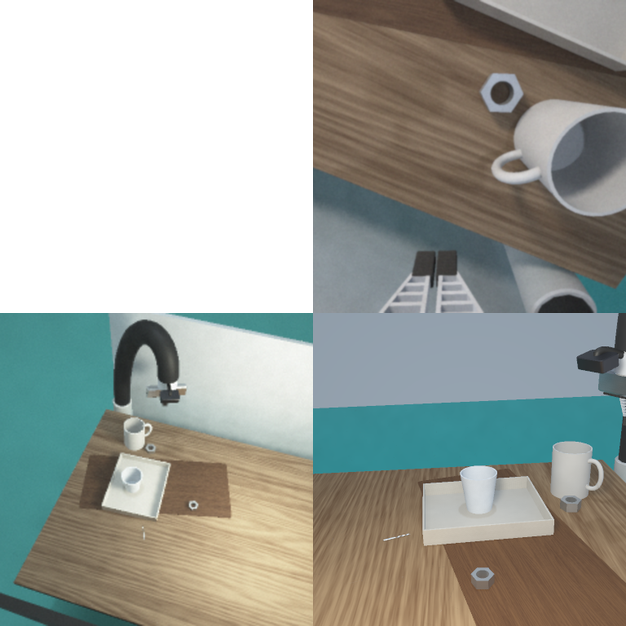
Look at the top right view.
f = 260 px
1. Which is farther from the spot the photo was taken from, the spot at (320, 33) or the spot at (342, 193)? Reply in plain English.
The spot at (342, 193), it's more distant.
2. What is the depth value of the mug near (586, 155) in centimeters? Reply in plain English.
The mug near (586, 155) sits about 30.4cm away.
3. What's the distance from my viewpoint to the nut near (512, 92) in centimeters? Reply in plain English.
Somewhere near 27.9cm.
